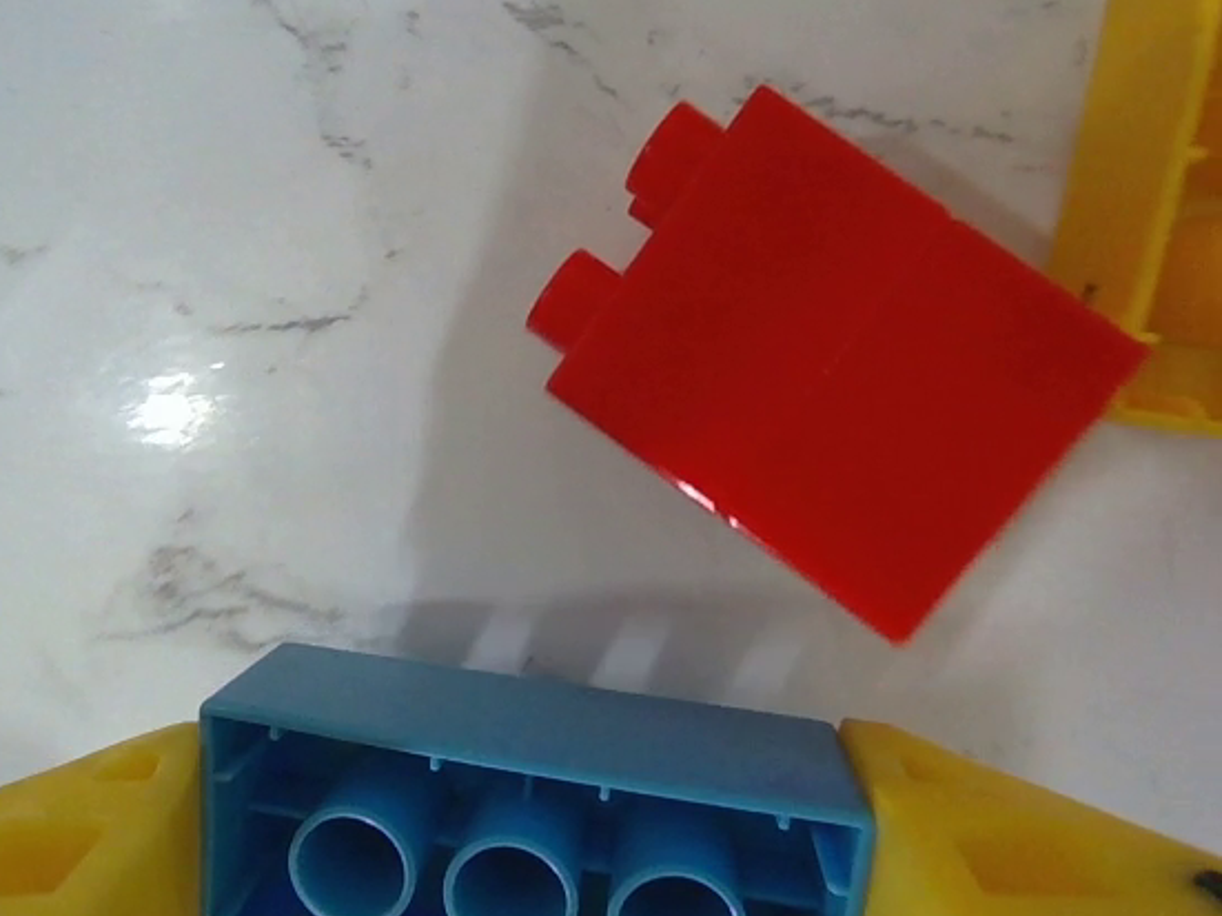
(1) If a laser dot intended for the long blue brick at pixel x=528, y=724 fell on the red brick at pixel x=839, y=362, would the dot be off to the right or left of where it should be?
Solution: right
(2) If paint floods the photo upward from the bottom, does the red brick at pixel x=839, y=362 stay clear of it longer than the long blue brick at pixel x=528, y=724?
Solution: yes
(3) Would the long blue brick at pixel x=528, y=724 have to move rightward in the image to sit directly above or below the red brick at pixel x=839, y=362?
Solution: yes
